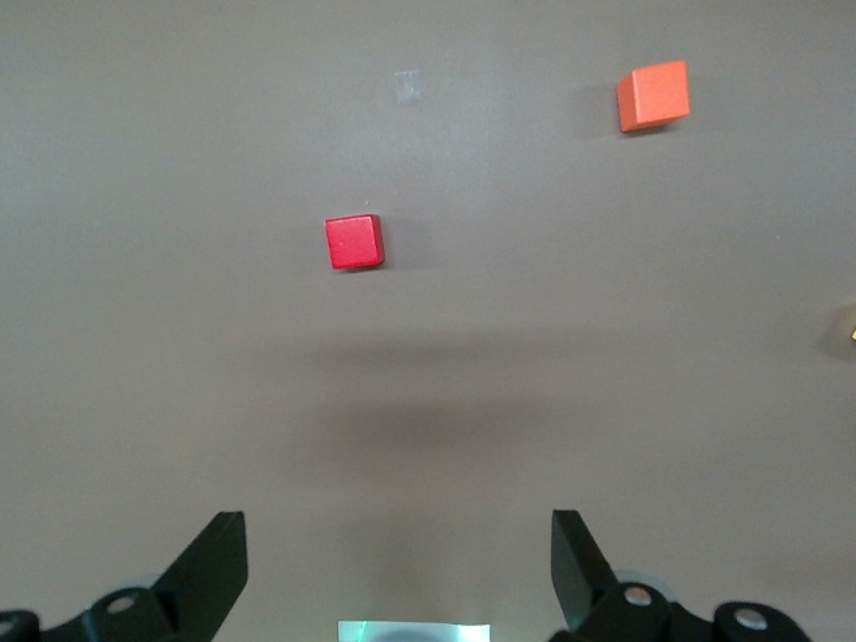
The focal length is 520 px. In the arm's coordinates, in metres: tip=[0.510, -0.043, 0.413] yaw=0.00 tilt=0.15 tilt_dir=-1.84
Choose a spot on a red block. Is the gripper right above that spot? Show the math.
Red block: pixel (355, 240)
Where the gripper would land: (437, 297)
Offset right in the image ≈ -0.081 m
Offset up in the image ≈ 0.066 m
Image right, in the arm's axes = (cos(yaw), sin(yaw)) = (cos(0.00), sin(0.00)) = (1.000, 0.000)
Image up, in the arm's axes = (-sin(yaw), cos(yaw)) = (0.000, 1.000)
Move = offset right × image right + offset up × image up = -0.081 × (1.000, 0.000) + 0.066 × (0.000, 1.000) = (-0.081, 0.066) m
New position = tip + move = (0.510, -0.043) + (-0.081, 0.066) = (0.429, 0.023) m
Distance to move = √((-0.081)² + 0.066²) = 0.104 m
Lined up (within 0.02 m)? 0.104 ≥ 0.02, so no
